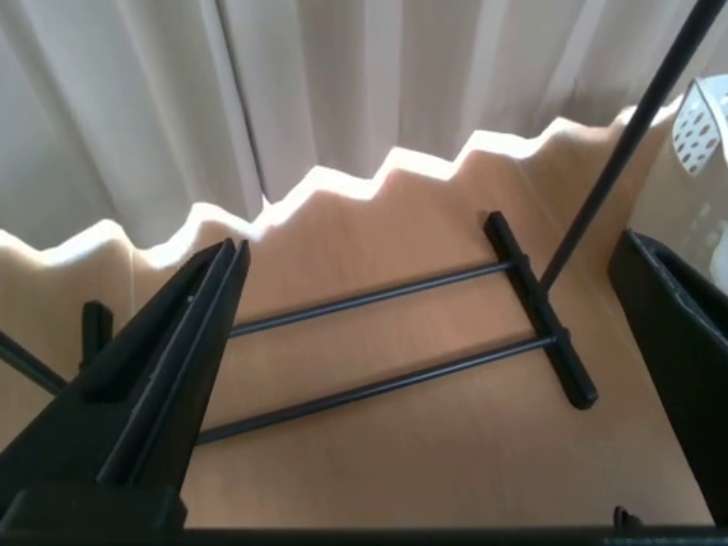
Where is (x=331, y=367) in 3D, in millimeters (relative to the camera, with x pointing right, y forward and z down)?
(-54, 851, 162)

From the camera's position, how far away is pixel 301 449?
0.777m

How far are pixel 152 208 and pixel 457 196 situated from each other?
609 mm

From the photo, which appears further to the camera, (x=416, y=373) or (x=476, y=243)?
(x=476, y=243)

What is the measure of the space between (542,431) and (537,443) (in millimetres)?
22

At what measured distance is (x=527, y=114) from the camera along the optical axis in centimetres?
104.8

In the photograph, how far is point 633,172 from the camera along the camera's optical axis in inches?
42.51

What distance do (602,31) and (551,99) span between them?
0.505 ft

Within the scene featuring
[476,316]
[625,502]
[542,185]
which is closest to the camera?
[625,502]

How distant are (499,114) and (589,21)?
0.774 feet

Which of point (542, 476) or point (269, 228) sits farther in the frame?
point (269, 228)

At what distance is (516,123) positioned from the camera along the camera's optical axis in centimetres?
106.8

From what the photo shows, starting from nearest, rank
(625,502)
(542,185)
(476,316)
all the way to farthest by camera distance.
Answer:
(625,502) → (476,316) → (542,185)

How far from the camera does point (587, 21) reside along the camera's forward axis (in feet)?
2.907

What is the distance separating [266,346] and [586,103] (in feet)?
2.833

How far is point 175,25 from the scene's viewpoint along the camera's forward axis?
68.9 centimetres

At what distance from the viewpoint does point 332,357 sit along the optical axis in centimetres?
86.2

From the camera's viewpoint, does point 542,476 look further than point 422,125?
No

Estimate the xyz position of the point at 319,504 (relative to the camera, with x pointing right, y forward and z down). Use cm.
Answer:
(-6.5, 73.2, 34.2)

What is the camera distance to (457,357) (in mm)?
861

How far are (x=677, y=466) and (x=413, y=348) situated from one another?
462mm

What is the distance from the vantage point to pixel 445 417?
0.802 m

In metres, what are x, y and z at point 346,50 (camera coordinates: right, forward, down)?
(-0.027, 0.810, -0.365)
